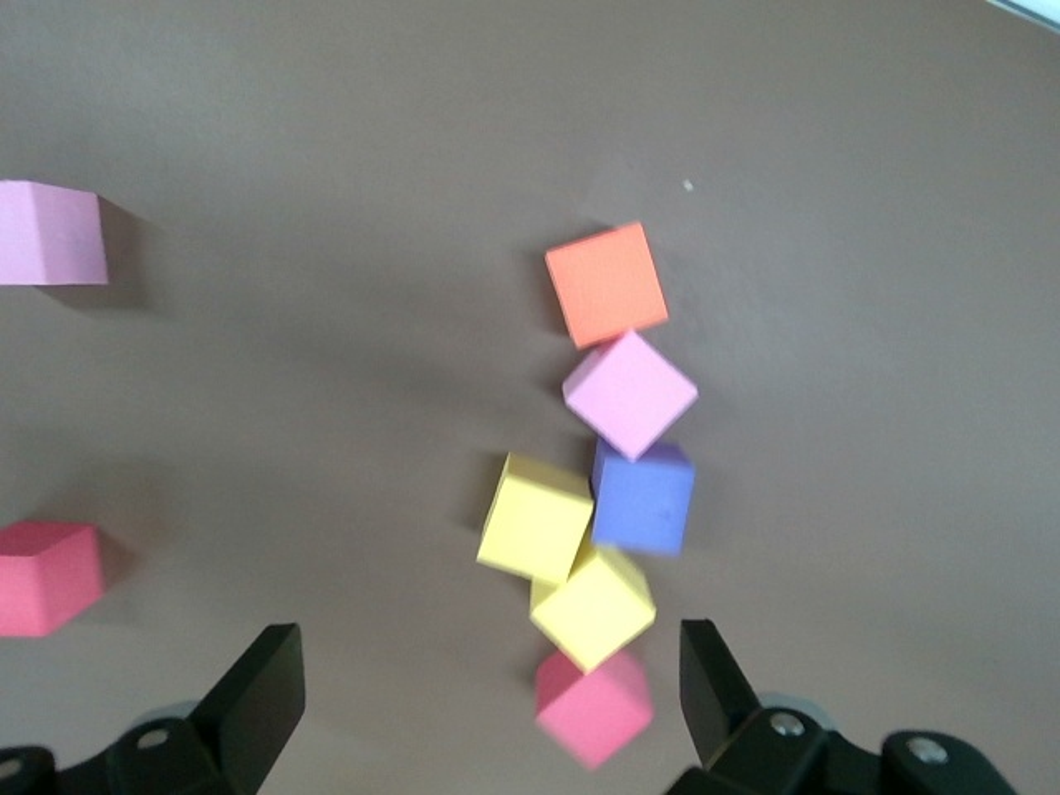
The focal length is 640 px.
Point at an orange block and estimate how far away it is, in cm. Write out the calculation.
Position in the image: (605, 277)
Edge pixels: (592, 237), (622, 332)
Size in the image = √((622 − 592)² + (332 − 237)²) = 100 px
Physical size ≈ 6.0 cm
Distance from the camera = focal length × physical size / size in the image = 640 × 6.0 / 100 = 38.4 cm
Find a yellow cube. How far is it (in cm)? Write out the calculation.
Position in the image: (539, 517)
Edge pixels: (520, 574), (555, 467)
Size in the image = √((555 − 520)² + (574 − 467)²) = 113 px
Physical size ≈ 7.9 cm
Distance from the camera = focal length × physical size / size in the image = 640 × 7.9 / 113 = 44.7 cm
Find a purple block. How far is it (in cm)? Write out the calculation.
Position in the image: (50, 224)
Edge pixels: (53, 186), (53, 284)
Size in the image = 284 − 186 = 98 px
Physical size ≈ 6.3 cm
Distance from the camera = focal length × physical size / size in the image = 640 × 6.3 / 98 = 41.1 cm
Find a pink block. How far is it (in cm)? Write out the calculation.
Position in the image: (50, 558)
Edge pixels: (52, 524), (52, 631)
Size in the image = 631 − 524 = 107 px
Physical size ≈ 7.9 cm
Distance from the camera = focal length × physical size / size in the image = 640 × 7.9 / 107 = 47.3 cm
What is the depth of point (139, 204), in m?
0.446
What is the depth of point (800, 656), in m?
0.496
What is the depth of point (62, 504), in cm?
49.0
